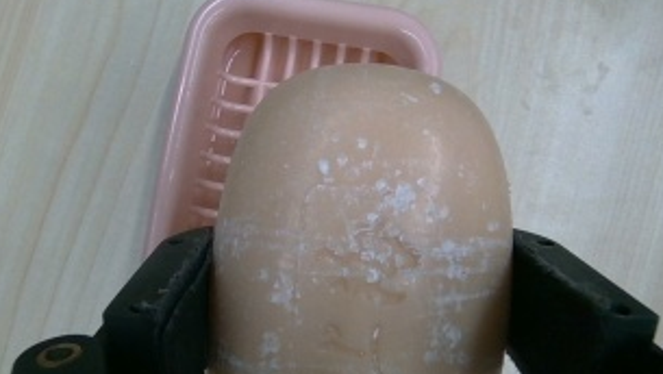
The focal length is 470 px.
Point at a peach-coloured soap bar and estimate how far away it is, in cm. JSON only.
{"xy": [361, 238], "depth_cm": 7.4}
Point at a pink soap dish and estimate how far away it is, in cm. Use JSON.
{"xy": [266, 35], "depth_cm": 17.1}
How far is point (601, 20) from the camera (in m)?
0.183
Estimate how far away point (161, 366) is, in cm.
6.8
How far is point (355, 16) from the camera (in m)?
0.158
